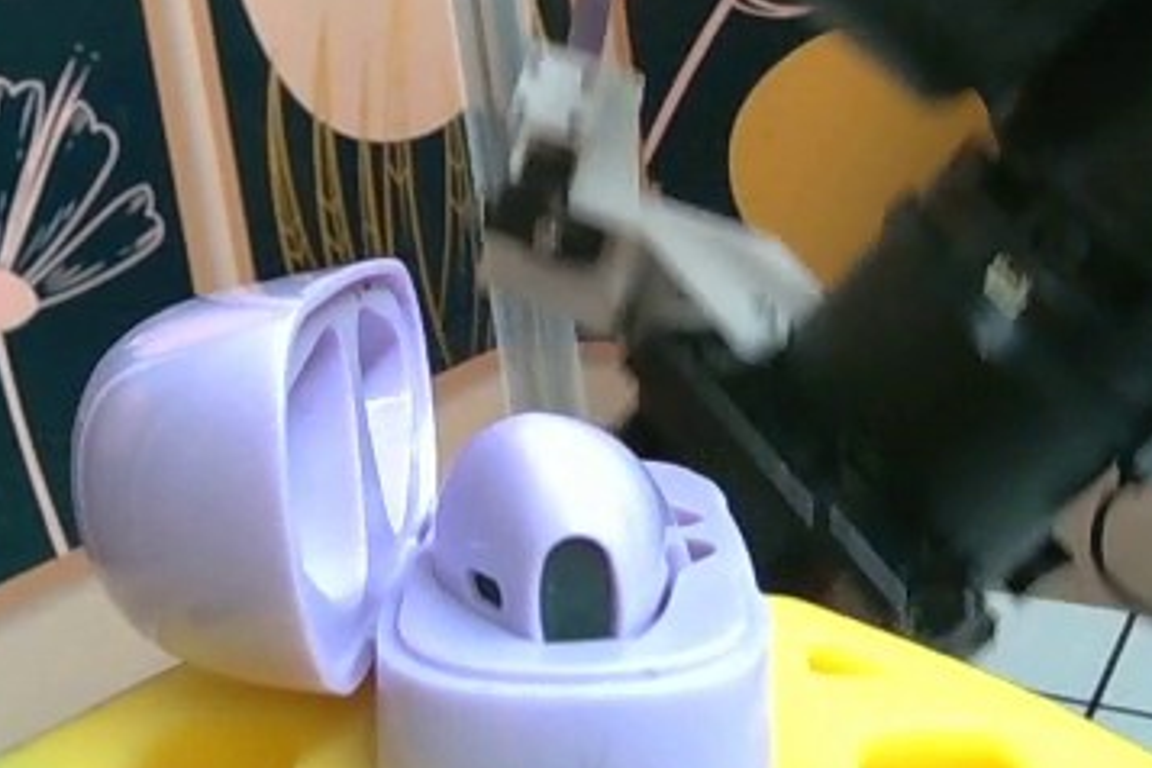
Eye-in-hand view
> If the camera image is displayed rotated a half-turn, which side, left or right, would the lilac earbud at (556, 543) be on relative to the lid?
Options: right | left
left
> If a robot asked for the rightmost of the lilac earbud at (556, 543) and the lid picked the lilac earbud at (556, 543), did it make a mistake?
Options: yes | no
no
